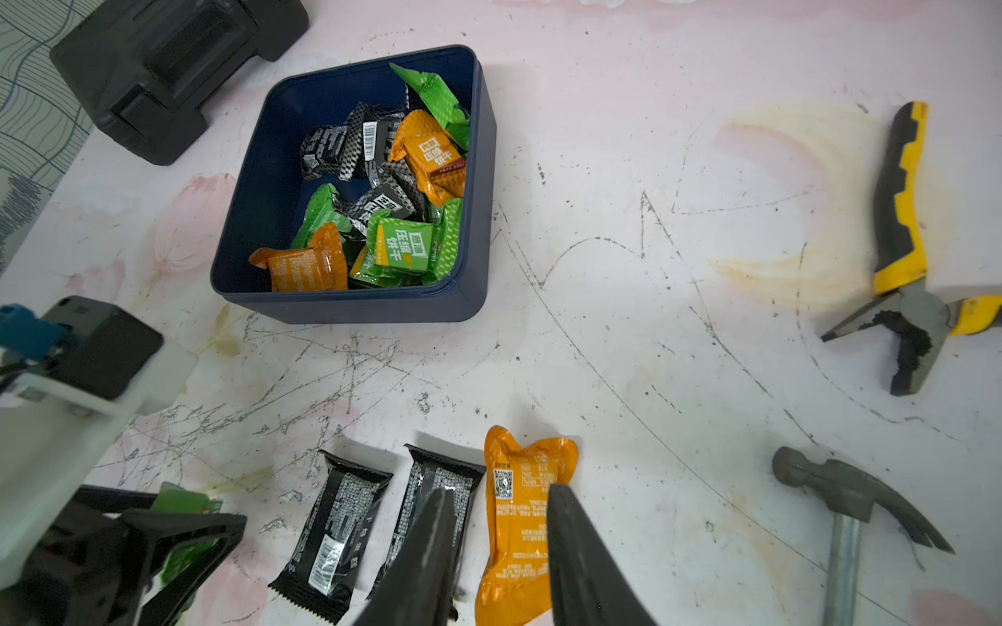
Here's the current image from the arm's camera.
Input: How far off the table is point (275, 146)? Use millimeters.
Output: Point (275, 146) is 42mm above the table.
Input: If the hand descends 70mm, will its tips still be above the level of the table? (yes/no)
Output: yes
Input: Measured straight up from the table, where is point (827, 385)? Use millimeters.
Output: Measured up from the table, point (827, 385) is at 0mm.
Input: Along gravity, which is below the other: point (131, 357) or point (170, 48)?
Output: The one that's lower is point (170, 48).
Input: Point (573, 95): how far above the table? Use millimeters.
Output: Point (573, 95) is 0mm above the table.
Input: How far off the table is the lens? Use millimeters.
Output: The camera is 235mm above the table.
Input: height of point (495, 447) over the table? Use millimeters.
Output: Measured up from the table, point (495, 447) is at 30mm.
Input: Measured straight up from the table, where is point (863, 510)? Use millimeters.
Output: Measured up from the table, point (863, 510) is at 15mm.
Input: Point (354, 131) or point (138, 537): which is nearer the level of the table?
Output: Of point (354, 131) and point (138, 537), point (354, 131) is lower.
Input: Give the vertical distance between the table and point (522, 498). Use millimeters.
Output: Relative to the table, the height of point (522, 498) is 29mm.
